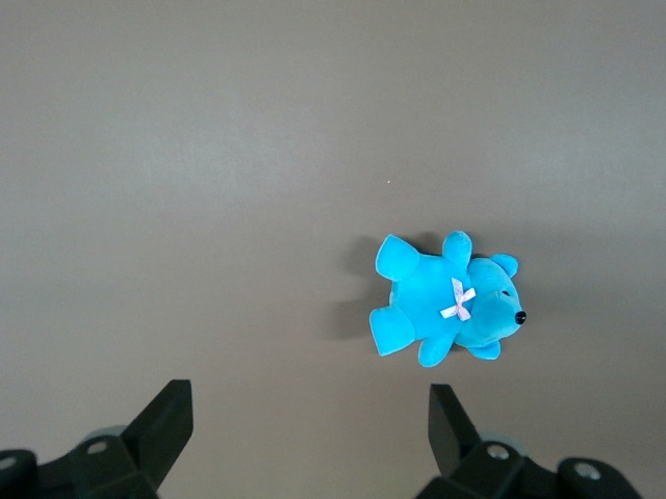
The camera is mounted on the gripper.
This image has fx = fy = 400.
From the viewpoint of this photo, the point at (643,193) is 519 millimetres away.
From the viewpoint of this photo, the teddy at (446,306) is 495 millimetres away.
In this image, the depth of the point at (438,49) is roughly 499 millimetres.
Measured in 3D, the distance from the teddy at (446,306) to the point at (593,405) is 280 millimetres.
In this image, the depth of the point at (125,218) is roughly 553 millimetres.
